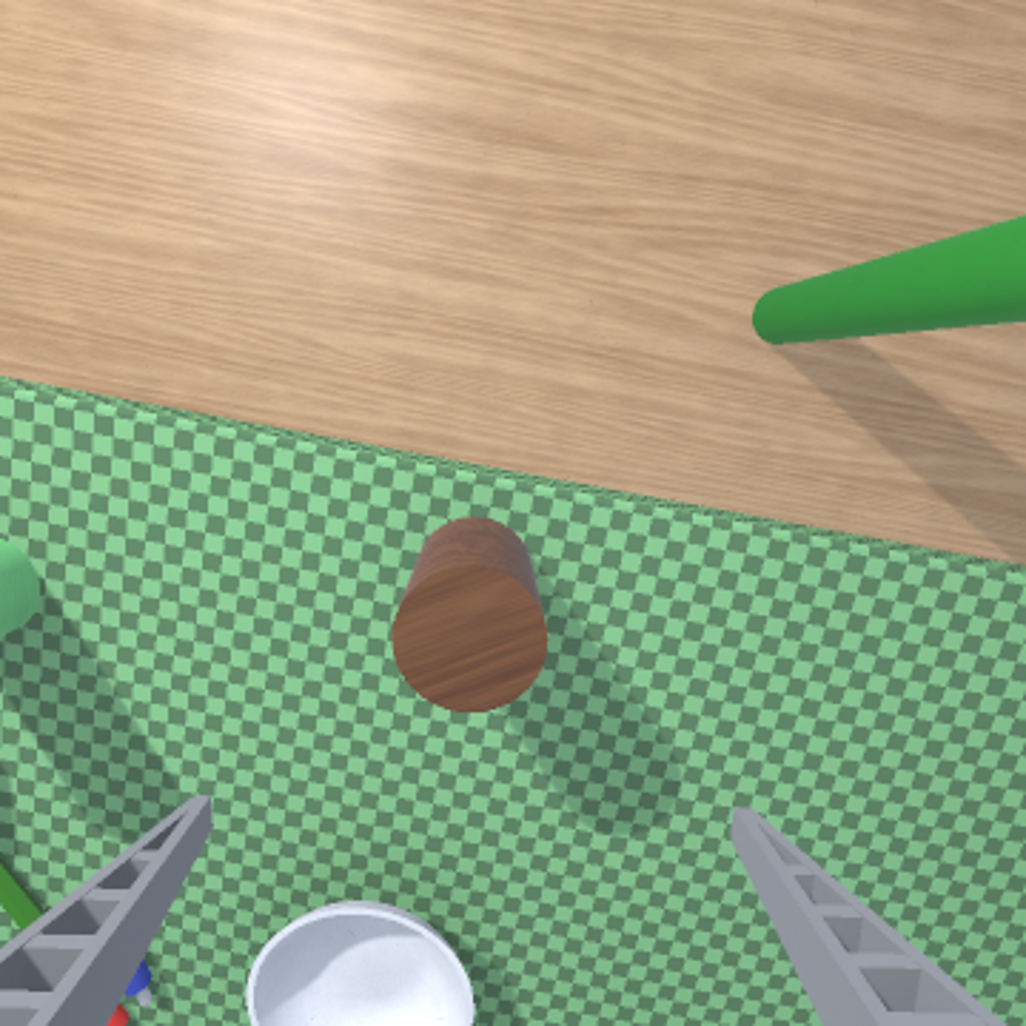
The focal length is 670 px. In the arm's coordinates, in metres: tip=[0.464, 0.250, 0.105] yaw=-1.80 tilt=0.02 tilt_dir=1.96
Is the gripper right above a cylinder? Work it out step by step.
Cylinder: pixel (471, 619)
Going straight down, the gripper lands at: (479, 603)
Error right in the image ≈ -0.003 m
Error up in the image ≈ -0.005 m
Image right, in the arm's axes = (cos(yaw), sin(yaw)) = (cos(-1.80), sin(-1.80)) = (-0.227, -0.974)
Image up, in the arm's axes = (-sin(yaw), cos(yaw)) = (0.974, -0.227)
Move = error right × image right + error up × image up = -0.003 × (-0.227, -0.974) + (-0.005) × (0.974, -0.227) = (-0.004, 0.004) m
Goal = tip + move = (0.464, 0.250) + (-0.004, 0.004) = (0.460, 0.254) m
Distance to move = √((-0.004)² + 0.004²) = 0.006 m
Lined up (within 0.02 m)? 0.006 < 0.02, so yes
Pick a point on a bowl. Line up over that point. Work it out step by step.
Bowl: pixel (357, 973)
Going straight down, the gripper lands at: (479, 603)
Error right in the image ≈ -0.053 m
Error up in the image ≈ -0.208 m
Image right, in the arm's axes = (cos(yaw), sin(yaw)) = (cos(-1.80), sin(-1.80)) = (-0.227, -0.974)
Image up, in the arm's axes = (-sin(yaw), cos(yaw)) = (0.974, -0.227)
Move = error right × image right + error up × image up = -0.053 × (-0.227, -0.974) + (-0.208) × (0.974, -0.227) = (-0.191, 0.099) m
Goal = tip + move = (0.464, 0.250) + (-0.191, 0.099) = (0.273, 0.349) m
Distance to move = √((-0.191)² + 0.099²) = 0.215 m
Lined up before the move (within 0.02 m)? 0.215 ≥ 0.02, so no
